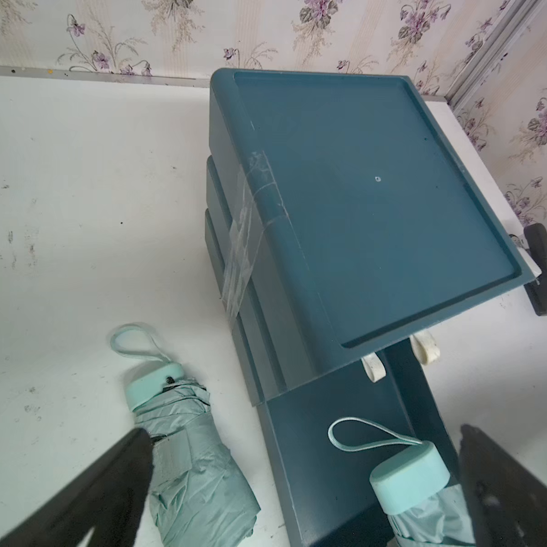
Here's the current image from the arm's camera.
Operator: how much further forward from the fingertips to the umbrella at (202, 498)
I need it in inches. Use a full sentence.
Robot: The forward offset of the umbrella at (202, 498) from the gripper's fingertips along the gripper's pointing direction is 3.3 inches.
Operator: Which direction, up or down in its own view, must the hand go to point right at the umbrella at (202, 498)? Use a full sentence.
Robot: To line up on the umbrella at (202, 498), the camera view shows the gripper should go down.
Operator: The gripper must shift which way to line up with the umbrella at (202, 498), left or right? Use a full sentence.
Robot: Compared with the jaws, the umbrella at (202, 498) is off to the left.
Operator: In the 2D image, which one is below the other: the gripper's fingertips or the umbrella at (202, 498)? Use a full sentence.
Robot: In the 2D image, the umbrella at (202, 498) is below the gripper's fingertips.
